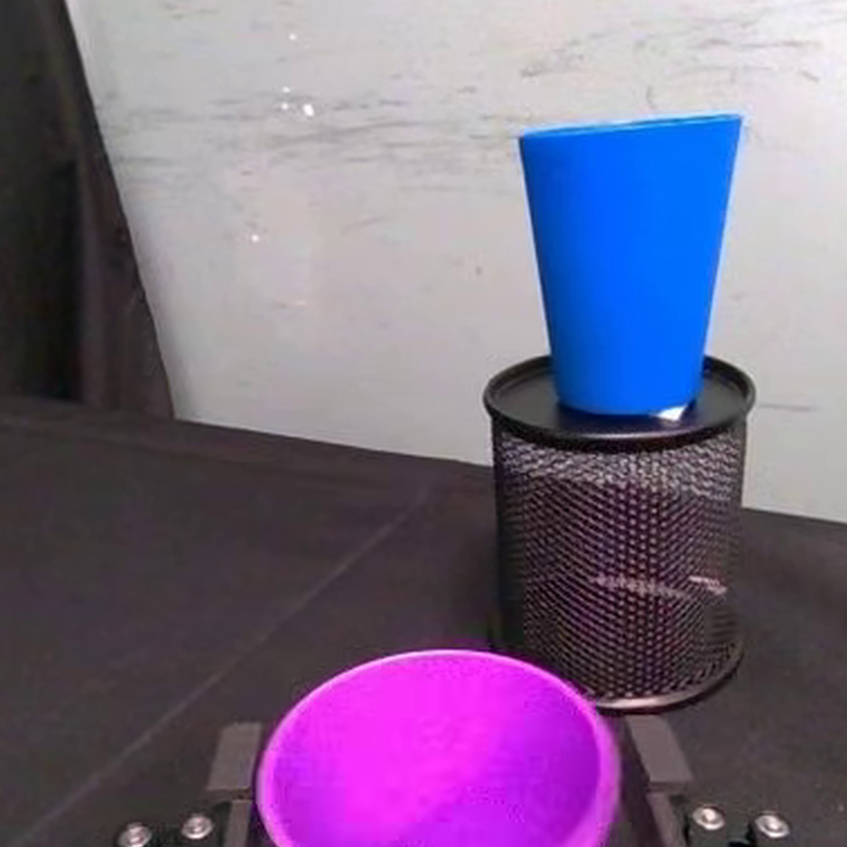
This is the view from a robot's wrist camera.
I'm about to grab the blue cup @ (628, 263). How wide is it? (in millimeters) Approx. 51 millimeters.
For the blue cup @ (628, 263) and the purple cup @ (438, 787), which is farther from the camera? The blue cup.
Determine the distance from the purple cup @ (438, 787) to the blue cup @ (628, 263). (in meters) Approx. 0.150 meters.
